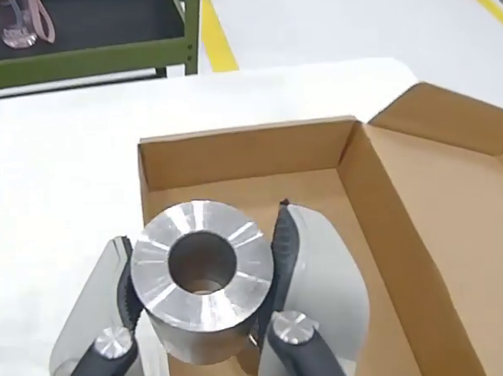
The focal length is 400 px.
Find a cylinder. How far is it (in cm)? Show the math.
Location: (199, 321)
Edge pixels: (144, 309), (269, 247)
Apparent size = √((269 − 144)² + (309 − 247)²) = 140 px
True size ≈ 3.9 cm
Distance from the camera = focal length × true size ÷ apparent size = 400 × 3.9 ÷ 140 = 11.1 cm
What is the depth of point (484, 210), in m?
0.363
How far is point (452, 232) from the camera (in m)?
0.324
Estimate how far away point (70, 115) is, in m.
0.466
